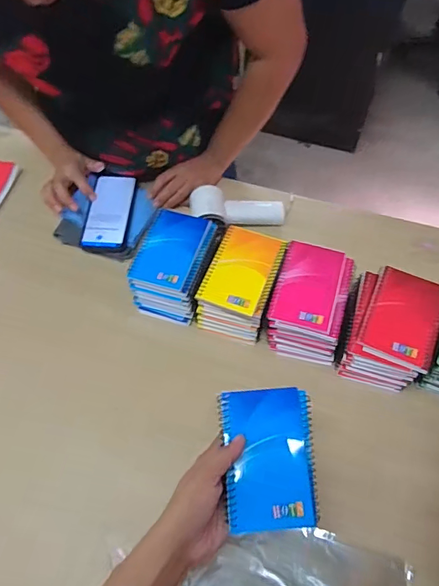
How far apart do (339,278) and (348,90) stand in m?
1.889

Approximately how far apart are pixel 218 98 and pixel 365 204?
1.953 metres

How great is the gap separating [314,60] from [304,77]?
92 mm

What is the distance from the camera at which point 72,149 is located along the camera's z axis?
846mm

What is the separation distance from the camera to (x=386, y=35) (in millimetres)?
1935

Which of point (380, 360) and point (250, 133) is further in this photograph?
point (250, 133)

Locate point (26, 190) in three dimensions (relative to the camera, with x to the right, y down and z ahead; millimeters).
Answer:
(-386, -206, 882)

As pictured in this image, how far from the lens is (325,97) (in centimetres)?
223.8

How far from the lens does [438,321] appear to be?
0.606 m

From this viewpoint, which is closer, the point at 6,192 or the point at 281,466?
the point at 281,466

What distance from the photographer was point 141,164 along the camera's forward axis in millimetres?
795

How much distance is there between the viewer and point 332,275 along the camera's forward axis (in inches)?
24.91

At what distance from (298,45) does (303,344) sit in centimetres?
48.2

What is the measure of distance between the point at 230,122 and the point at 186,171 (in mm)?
118

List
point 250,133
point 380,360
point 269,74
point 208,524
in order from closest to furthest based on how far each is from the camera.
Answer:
point 208,524 → point 380,360 → point 269,74 → point 250,133

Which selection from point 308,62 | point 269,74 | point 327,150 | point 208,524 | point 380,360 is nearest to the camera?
point 208,524

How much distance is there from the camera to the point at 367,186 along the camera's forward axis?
8.265 feet

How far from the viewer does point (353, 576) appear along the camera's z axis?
20.74 inches

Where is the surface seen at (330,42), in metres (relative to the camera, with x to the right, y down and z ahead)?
(0.519, -1.162, 2.048)

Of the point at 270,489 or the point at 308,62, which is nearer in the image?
the point at 270,489

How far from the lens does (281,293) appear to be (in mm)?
626

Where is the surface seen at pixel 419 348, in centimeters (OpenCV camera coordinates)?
(26.6, 7.4, 58.3)

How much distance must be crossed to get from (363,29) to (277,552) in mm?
2142
